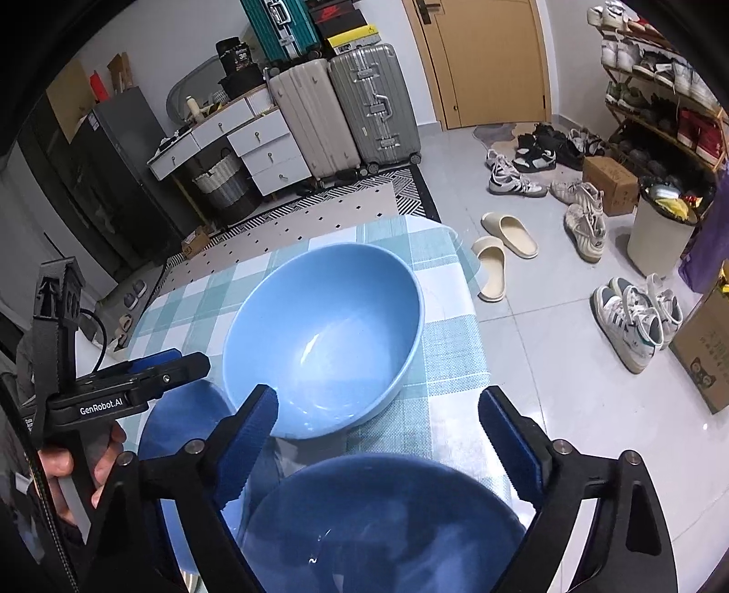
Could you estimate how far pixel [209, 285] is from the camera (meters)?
0.490 meters.

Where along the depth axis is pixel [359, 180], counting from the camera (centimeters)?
The depth is 162.0 centimeters.

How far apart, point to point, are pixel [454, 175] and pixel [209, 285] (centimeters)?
The distance is about 139.2 centimeters.

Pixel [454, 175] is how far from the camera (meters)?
Its depth is about 1.396 meters.

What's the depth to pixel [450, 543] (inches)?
It's roughly 5.7 inches from the lens.

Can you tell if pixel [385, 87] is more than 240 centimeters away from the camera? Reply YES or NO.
NO.

